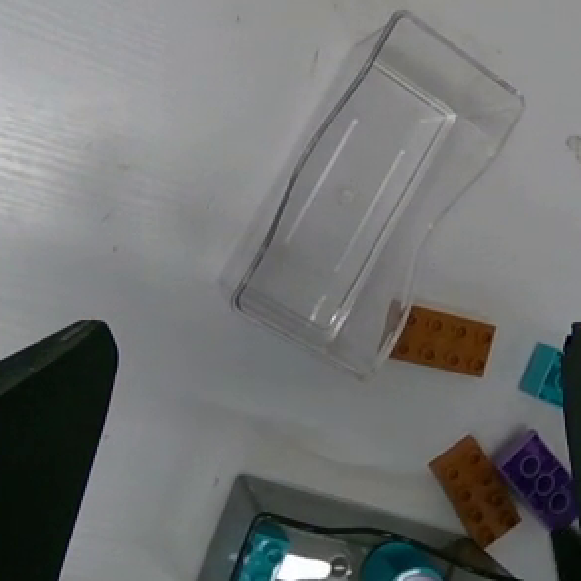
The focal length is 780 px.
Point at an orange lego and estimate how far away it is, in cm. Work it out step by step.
Location: (471, 481)
Endpoints: (453, 505), (499, 478)
Size in pixels = √((499 - 453)² + (505 - 478)²) = 53 px
Physical size ≈ 3.2 cm
Depth = focal length × physical size / size in pixels = 780 × 3.2 / 53 = 47.1 cm
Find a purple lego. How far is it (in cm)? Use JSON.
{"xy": [528, 465], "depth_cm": 45.6}
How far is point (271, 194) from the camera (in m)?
0.41
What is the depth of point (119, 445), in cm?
39.7
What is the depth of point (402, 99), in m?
0.43
